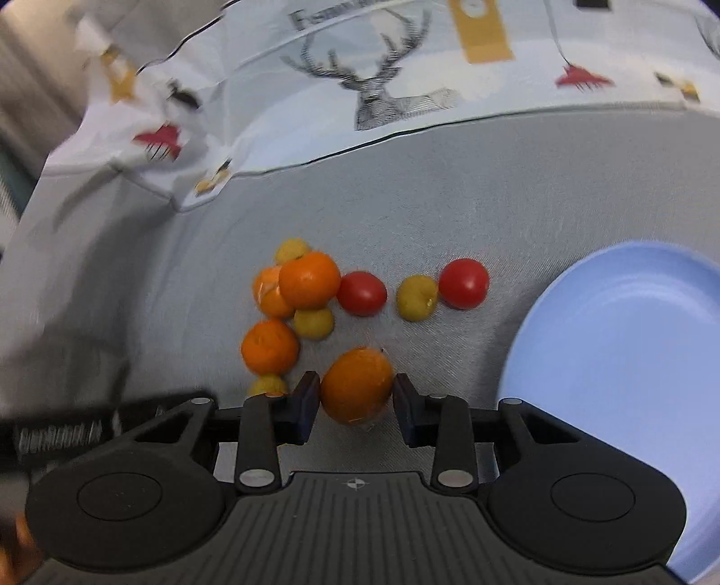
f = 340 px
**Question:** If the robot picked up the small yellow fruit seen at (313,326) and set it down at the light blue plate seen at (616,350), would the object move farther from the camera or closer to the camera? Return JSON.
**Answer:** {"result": "closer"}

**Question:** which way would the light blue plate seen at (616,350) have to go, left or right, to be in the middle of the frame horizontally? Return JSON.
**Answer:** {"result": "left"}

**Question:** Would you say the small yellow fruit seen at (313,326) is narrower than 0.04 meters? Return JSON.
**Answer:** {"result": true}

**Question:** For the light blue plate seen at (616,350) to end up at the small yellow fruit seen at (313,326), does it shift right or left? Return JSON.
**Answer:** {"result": "left"}

